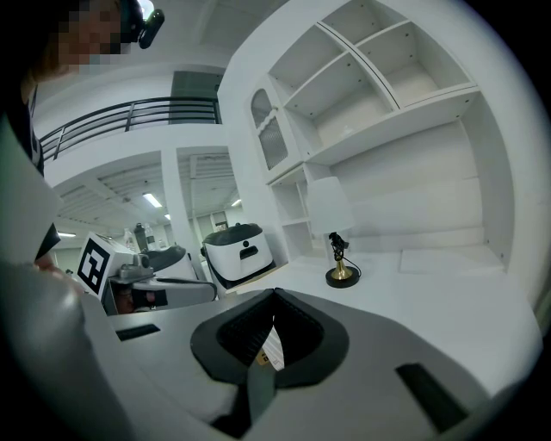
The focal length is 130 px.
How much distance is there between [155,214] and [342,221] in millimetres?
4532

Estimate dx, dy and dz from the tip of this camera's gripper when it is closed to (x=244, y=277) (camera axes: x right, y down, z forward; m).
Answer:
(-0.247, 0.397, 0.880)

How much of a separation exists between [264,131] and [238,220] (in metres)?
3.102

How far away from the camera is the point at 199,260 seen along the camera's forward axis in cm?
142.7

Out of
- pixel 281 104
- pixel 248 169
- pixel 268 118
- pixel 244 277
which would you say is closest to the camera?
pixel 281 104

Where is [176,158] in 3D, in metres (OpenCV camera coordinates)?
(-1.344, -0.862, 1.404)

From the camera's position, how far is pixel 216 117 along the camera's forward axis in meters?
1.934

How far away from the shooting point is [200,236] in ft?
11.232

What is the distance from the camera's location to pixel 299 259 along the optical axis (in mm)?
802

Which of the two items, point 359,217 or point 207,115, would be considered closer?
point 359,217

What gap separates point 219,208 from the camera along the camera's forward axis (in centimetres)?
361.9

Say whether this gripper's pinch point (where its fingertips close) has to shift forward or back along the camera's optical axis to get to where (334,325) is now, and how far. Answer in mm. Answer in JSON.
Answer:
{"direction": "back", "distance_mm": 50}

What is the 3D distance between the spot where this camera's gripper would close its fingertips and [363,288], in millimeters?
442

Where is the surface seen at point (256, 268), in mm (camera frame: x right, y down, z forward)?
(-158, 393, 1061)

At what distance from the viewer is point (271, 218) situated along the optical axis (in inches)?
49.95

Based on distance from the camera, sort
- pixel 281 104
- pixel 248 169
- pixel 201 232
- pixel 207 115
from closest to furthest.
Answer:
pixel 281 104
pixel 248 169
pixel 207 115
pixel 201 232

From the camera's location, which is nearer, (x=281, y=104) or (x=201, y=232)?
(x=281, y=104)

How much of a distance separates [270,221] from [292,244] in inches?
20.82

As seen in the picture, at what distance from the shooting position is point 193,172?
2.353 meters

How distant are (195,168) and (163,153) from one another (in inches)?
37.12

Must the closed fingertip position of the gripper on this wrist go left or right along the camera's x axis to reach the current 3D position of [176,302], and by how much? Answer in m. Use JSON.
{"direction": "left", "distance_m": 0.108}

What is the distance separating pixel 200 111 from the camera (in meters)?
1.808

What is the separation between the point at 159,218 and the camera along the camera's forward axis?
316.8 cm

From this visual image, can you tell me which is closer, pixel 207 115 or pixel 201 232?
pixel 207 115

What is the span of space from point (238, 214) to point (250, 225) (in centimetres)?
256.6

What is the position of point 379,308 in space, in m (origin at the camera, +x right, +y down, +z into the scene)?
(0.287, 0.241, 0.264)

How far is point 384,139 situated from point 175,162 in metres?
2.101
